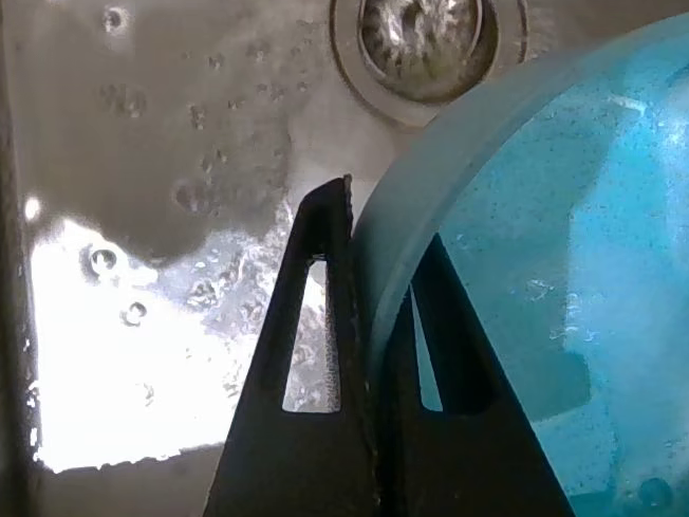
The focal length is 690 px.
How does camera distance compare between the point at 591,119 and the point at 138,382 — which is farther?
the point at 138,382

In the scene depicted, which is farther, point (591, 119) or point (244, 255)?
point (244, 255)

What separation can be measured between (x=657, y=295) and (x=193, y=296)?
0.230 meters

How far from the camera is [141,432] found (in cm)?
33.1

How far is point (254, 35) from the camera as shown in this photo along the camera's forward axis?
0.331 metres

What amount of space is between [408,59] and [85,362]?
0.725 ft

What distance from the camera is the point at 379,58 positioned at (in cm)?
35.3

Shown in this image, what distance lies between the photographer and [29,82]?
0.298 metres

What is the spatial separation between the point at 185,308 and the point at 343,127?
0.396 feet

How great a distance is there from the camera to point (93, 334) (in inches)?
12.55

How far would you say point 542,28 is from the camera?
0.379 m

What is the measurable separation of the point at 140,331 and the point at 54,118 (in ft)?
0.353

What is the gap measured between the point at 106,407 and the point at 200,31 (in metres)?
0.186

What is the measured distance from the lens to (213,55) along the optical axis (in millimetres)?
325

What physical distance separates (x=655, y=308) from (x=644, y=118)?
4.3cm

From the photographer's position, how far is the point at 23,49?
0.296 meters

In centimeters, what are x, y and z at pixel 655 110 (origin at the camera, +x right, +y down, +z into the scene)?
(6.0, -2.9, 13.7)

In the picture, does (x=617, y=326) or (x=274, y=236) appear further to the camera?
(x=274, y=236)

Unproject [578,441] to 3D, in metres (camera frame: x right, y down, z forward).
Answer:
(0.052, 0.041, 0.161)

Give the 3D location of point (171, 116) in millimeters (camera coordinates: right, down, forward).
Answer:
(-83, -67, 321)

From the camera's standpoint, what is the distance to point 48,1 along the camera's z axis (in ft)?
0.975
